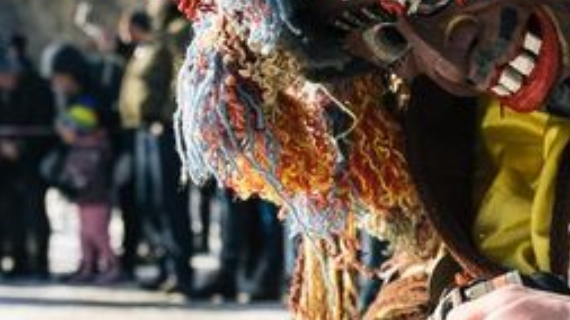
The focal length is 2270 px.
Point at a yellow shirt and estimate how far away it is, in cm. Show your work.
Pixel: (517, 183)
Opposite edges: (512, 269), (521, 113)
Apparent span = √((521 - 512)² + (269 - 113)²) = 156 px
Real span ≈ 9.0 cm
Distance from the camera = focal length × real span / apparent span = 2270 × 9.0 / 156 = 131.0 cm
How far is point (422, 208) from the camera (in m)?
1.307
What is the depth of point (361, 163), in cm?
128.3
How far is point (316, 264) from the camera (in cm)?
135.8
